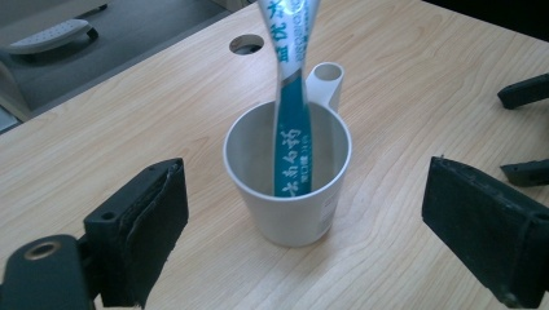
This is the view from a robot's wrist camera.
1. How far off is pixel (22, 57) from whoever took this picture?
Depth: 1.57 metres.
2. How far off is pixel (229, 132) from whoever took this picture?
Depth: 0.17 metres.
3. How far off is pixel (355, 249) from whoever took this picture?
Depth: 0.22 metres.
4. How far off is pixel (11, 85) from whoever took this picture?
Depth: 1.32 metres.
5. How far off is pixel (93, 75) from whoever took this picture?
Depth: 1.41 metres.
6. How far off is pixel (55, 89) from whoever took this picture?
Depth: 1.37 metres.
